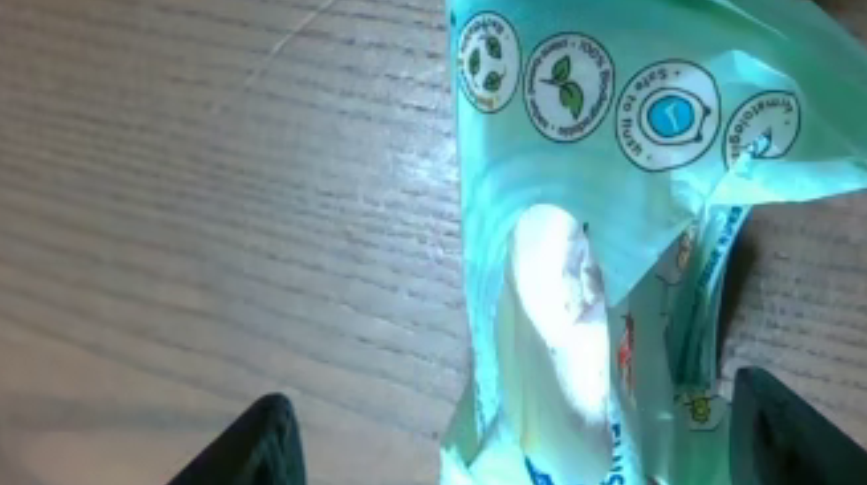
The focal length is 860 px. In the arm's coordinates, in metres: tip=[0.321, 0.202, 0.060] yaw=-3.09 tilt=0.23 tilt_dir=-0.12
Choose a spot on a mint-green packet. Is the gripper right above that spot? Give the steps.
Mint-green packet: at (672, 96)
Where the gripper would land: (537, 314)
Error right in the image ≈ 0.016 m
Error up in the image ≈ 0.034 m
Image right, in the arm's axes = (cos(yaw), sin(yaw)) = (cos(-3.09), sin(-3.09)) = (-0.999, -0.052)
Image up, in the arm's axes = (-sin(yaw), cos(yaw)) = (0.052, -0.999)
Move = error right * image right + error up * image up = 0.016 * (-0.999, -0.052) + 0.034 * (0.052, -0.999) = (-0.014, -0.035) m
Target = tip + move = (0.321, 0.202) + (-0.014, -0.035) = (0.307, 0.167) m
Length of the move = sqrt((-0.014)^2 + (-0.035)^2) = 0.038 m
Lined up (within 0.02 m)? 0.038 >= 0.02, so no
